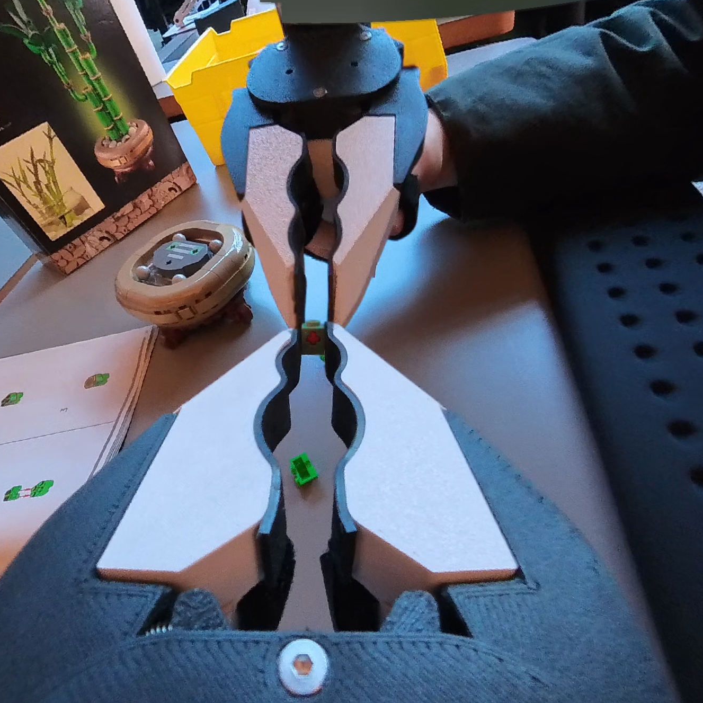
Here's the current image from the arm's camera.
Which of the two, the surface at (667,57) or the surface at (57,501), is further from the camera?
The surface at (667,57)
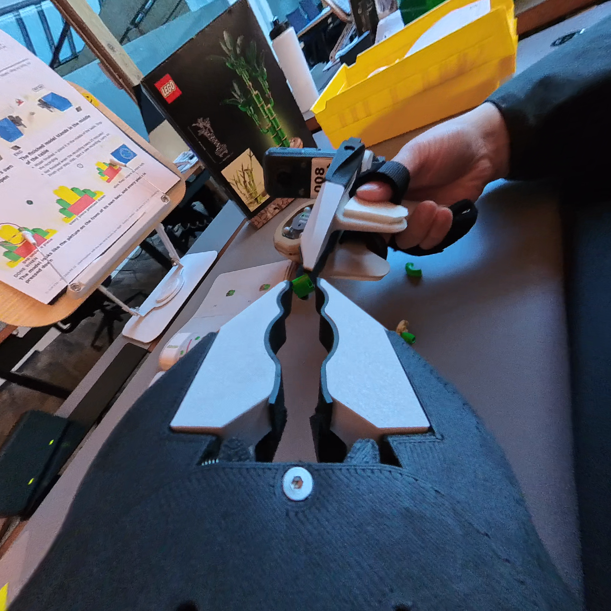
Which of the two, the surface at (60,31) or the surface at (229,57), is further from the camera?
The surface at (60,31)
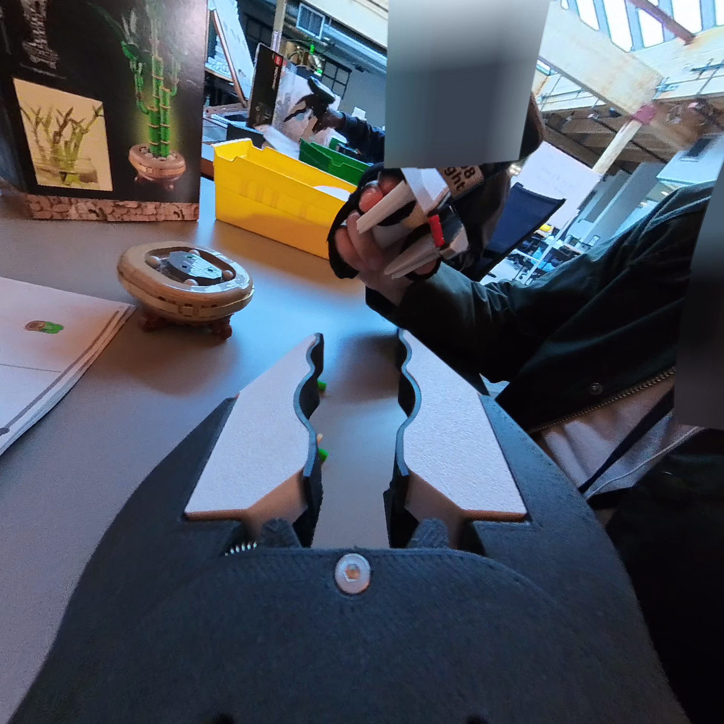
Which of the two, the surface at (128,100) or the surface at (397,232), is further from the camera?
The surface at (128,100)
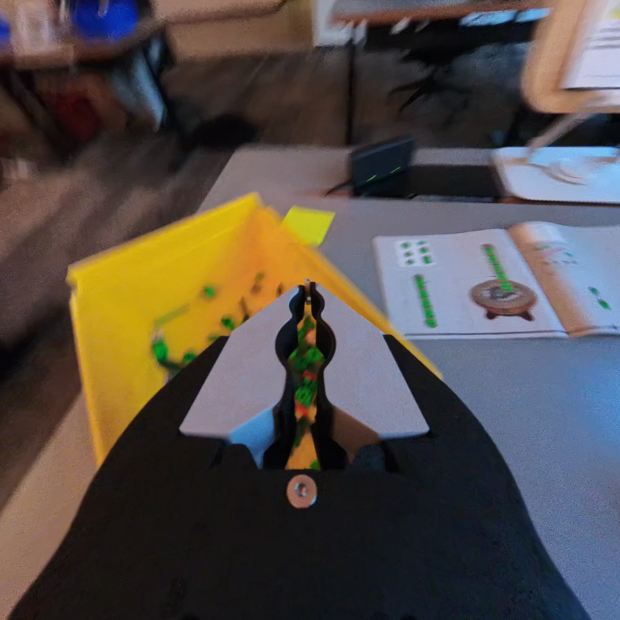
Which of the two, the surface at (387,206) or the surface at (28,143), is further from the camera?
The surface at (28,143)
